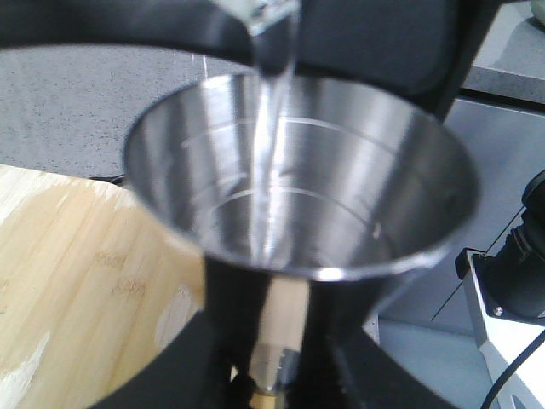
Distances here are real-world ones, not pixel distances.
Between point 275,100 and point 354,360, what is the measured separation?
0.178 ft

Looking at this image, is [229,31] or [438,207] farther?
[438,207]

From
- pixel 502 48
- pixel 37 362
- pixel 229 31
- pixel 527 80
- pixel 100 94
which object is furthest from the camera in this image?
pixel 502 48

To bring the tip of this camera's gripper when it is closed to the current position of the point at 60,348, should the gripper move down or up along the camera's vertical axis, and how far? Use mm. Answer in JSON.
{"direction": "down", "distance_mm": 59}

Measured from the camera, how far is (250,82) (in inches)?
3.99

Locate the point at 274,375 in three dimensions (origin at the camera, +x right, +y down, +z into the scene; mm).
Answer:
(0, 34, 76)

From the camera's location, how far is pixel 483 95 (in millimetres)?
691

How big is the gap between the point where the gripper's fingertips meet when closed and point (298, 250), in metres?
0.025

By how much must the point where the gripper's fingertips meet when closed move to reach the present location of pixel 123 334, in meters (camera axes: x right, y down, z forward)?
(-0.089, 0.055, 0.136)

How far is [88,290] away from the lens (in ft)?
0.883

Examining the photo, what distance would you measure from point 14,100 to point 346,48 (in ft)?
1.459

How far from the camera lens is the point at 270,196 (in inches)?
5.05

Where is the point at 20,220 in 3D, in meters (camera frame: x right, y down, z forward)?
(-0.178, 0.023, 0.300)

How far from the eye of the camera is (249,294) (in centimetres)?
5.8

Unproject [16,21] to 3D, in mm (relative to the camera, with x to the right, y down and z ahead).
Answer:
(-31, -20, 51)

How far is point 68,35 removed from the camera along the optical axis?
0.049 metres

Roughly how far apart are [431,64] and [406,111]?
18mm

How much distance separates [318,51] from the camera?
71 millimetres

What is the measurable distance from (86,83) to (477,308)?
1.575ft

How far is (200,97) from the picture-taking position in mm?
97

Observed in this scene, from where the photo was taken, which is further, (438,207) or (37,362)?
(37,362)

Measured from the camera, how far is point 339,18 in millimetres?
70

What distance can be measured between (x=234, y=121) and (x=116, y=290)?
0.678 ft

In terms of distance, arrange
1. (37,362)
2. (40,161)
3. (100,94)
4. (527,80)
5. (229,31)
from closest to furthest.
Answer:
1. (229,31)
2. (37,362)
3. (40,161)
4. (100,94)
5. (527,80)

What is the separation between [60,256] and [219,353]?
248 mm

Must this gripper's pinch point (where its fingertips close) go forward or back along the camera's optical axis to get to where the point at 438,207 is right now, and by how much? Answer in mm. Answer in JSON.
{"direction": "back", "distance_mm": 23}

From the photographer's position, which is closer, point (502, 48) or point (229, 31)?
point (229, 31)
